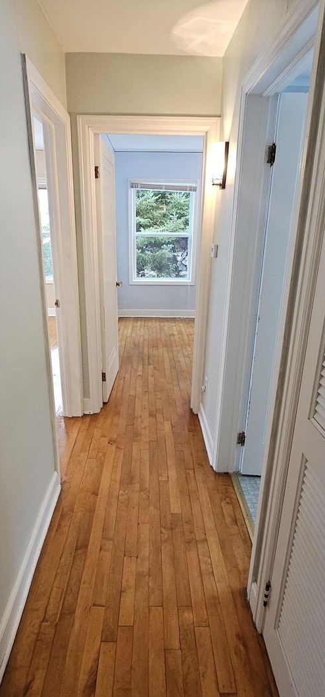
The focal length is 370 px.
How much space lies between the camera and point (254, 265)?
186cm

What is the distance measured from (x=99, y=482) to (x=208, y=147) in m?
2.21

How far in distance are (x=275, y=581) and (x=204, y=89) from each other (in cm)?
259

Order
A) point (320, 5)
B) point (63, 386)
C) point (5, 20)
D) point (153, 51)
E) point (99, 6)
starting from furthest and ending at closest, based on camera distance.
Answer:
1. point (63, 386)
2. point (153, 51)
3. point (99, 6)
4. point (5, 20)
5. point (320, 5)

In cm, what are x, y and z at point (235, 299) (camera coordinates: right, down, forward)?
(37, -26, 192)

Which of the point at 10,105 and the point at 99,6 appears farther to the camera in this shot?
the point at 99,6

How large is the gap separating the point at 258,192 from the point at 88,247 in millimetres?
1260

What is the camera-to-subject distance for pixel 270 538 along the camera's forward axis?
126 cm

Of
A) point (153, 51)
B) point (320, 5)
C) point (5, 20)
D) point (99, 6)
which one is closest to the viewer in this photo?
point (320, 5)

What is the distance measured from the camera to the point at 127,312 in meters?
6.05

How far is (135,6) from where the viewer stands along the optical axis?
168cm

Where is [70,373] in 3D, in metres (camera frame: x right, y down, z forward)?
(-0.69, 0.18, 2.74)

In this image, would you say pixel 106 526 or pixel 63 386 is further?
pixel 63 386

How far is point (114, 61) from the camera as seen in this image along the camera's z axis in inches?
87.2

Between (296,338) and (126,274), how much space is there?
5074 mm

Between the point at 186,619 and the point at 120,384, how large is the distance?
7.39 feet

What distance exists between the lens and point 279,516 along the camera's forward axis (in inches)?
47.8

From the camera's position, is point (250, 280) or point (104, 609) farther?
point (250, 280)

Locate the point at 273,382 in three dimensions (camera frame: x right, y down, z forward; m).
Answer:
(0.36, 0.11, 1.21)

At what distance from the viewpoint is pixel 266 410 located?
207 centimetres

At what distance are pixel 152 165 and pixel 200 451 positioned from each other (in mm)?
4486

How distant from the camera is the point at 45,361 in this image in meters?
1.86

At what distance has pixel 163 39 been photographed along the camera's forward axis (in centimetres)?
200
